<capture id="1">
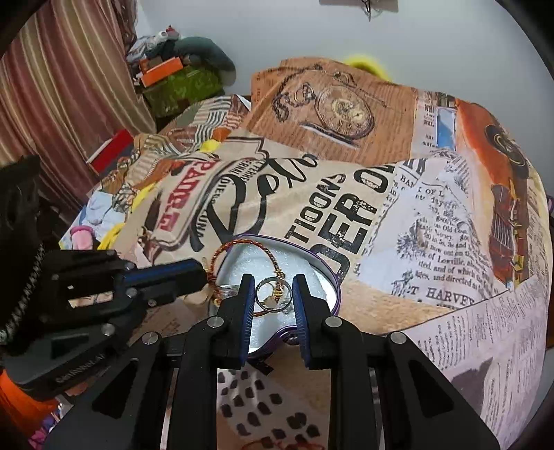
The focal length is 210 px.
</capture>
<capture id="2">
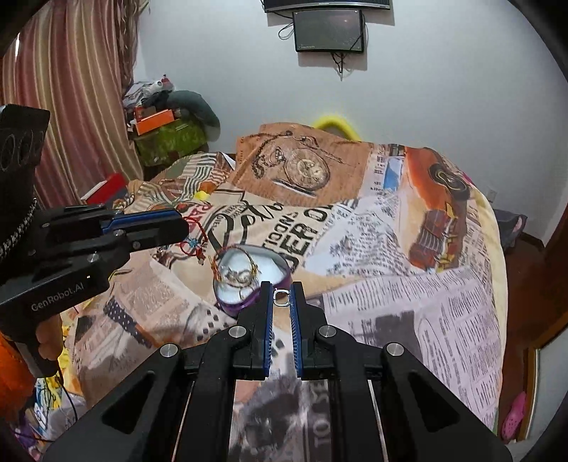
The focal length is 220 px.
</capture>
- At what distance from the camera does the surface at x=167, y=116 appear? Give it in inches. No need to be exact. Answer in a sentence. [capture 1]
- Seen from the camera, the surface at x=167, y=116 lies at a depth of 52 inches.
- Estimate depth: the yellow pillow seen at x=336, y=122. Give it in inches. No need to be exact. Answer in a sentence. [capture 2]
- The photo places the yellow pillow seen at x=336, y=122 at a depth of 47 inches.
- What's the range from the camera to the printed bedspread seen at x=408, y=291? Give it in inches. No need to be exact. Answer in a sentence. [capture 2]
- The distance between the lens and the printed bedspread seen at x=408, y=291 is 9 inches.
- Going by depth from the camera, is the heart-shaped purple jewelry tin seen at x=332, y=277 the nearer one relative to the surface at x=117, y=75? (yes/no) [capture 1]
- yes
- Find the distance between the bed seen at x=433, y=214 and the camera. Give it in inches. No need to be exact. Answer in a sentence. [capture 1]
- The range from the camera to the bed seen at x=433, y=214 is 7 inches.
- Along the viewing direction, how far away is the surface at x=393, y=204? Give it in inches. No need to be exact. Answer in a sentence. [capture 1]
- The distance from the camera to the surface at x=393, y=204 comes out to 8 inches.
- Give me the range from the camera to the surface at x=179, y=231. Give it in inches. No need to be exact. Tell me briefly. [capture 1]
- The depth at the surface at x=179, y=231 is 9 inches.
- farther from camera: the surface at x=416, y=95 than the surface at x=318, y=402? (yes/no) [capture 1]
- yes
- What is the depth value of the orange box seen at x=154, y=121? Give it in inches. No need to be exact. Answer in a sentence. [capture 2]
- The distance from the camera to the orange box seen at x=154, y=121 comes out to 47 inches.
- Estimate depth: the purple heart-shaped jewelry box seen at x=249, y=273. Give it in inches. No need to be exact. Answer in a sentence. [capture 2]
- Looking through the camera, the purple heart-shaped jewelry box seen at x=249, y=273 is about 11 inches away.
